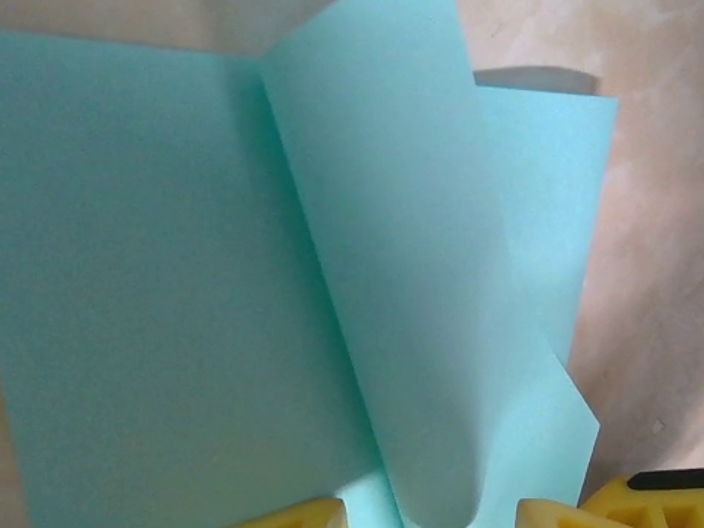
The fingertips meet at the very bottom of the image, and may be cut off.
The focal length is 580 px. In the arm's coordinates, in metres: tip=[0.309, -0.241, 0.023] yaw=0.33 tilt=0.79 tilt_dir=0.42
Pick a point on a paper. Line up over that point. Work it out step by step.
Paper: pixel (175, 330)
Going straight down, the gripper lands at: (425, 524)
Error right in the picture ≈ -0.030 m
Error up in the picture ≈ 0.041 m
Picture right, in the arm's axes = (cos(yaw), sin(yaw)) = (cos(0.33), sin(0.33)) = (0.946, 0.324)
Picture up, in the arm's axes = (-sin(yaw), cos(yaw)) = (-0.324, 0.946)
Move = error right × picture right + error up × picture up = -0.030 × (0.946, 0.324) + 0.041 × (-0.324, 0.946) = (-0.042, 0.029) m
New position = tip + move = (0.309, -0.241) + (-0.042, 0.029) = (0.267, -0.212) m
Distance to move = √((-0.042)² + 0.029²) = 0.051 m
Already lined up (within 0.02 m)? 0.051 ≥ 0.02, so no
